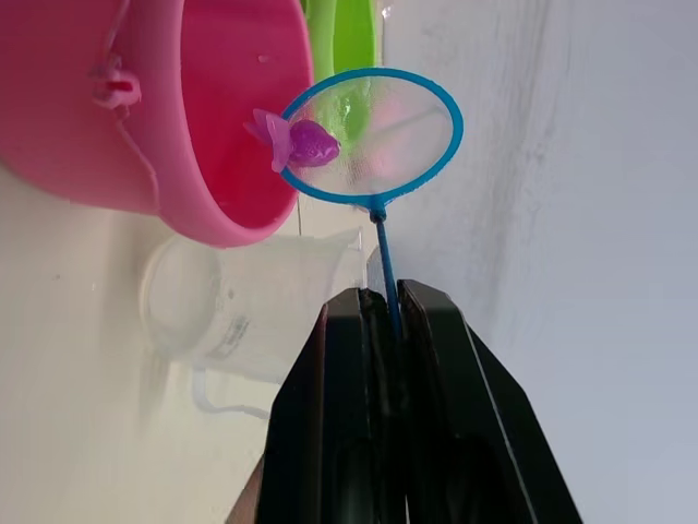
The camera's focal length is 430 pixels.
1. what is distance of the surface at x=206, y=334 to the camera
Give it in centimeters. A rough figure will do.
The depth is 24 cm.
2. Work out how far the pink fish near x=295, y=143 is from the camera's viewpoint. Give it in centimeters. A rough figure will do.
Somewhere near 17 cm.
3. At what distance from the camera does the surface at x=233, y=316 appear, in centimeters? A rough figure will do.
About 24 cm.
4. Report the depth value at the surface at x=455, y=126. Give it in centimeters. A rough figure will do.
Looks like 18 cm.
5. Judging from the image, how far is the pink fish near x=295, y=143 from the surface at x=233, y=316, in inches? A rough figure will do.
Roughly 4 in in a straight line.
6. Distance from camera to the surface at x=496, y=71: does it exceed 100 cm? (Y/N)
N
